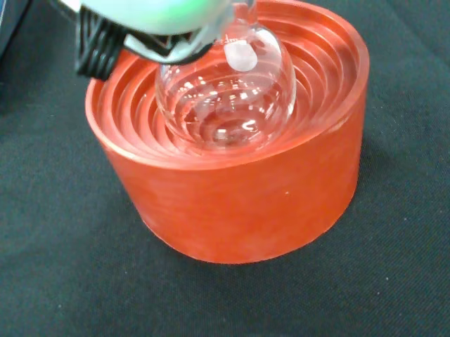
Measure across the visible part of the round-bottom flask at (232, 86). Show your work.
Real span ~ 4.7 cm
Endpoints: (169, 128), (286, 51)
Span in pixels = sqrt((286 - 169)**2 + (128 - 51)**2) = 140 px
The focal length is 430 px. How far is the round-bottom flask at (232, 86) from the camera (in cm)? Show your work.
Depth = focal length * real span / span in pixels = 430 * 4.7 / 140 = 14.4 cm
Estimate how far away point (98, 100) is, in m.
0.149
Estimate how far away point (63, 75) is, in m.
0.254
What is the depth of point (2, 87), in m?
0.256
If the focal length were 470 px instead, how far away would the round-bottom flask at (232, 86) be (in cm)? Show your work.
Depth = focal length * real span / span in pixels = 470 * 4.7 / 140 = 15.8 cm
